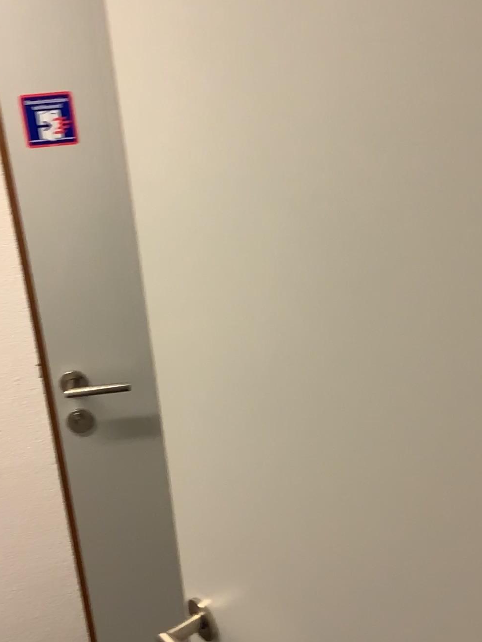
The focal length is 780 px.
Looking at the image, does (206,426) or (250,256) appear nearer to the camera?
(250,256)

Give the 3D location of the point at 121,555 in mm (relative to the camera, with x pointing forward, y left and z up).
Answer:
(1720, 260, -507)

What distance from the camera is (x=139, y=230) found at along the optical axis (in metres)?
0.76

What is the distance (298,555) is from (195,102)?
1.34 feet

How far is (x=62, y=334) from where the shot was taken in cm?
154

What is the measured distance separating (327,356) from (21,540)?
1594 millimetres

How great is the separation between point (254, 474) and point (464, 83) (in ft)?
1.38

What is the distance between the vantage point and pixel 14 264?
1712 mm

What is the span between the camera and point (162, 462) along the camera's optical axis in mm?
1661

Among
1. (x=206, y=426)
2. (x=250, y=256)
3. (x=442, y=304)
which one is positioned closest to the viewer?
(x=442, y=304)

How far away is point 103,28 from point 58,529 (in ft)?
4.03

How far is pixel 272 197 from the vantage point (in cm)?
61

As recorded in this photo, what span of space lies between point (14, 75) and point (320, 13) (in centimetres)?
97

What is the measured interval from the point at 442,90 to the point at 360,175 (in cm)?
9

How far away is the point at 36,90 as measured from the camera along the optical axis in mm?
1360

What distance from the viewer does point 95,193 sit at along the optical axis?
1452 mm

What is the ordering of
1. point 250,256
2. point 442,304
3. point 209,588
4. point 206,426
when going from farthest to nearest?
point 209,588, point 206,426, point 250,256, point 442,304

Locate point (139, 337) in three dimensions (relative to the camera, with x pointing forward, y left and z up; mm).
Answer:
(1571, 203, -33)

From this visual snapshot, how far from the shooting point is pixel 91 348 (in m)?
1.56

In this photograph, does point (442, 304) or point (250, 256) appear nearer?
point (442, 304)

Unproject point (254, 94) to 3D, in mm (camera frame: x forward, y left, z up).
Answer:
(588, -10, 172)

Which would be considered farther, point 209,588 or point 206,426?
point 209,588

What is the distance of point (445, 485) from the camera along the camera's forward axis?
1.78 ft
